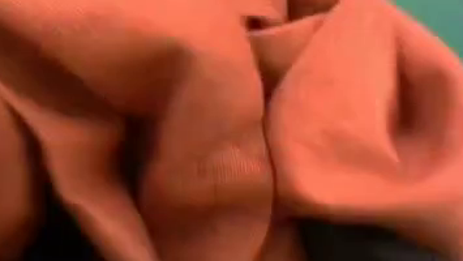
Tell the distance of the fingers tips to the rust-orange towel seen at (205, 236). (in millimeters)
Estimated at 26 millimeters.
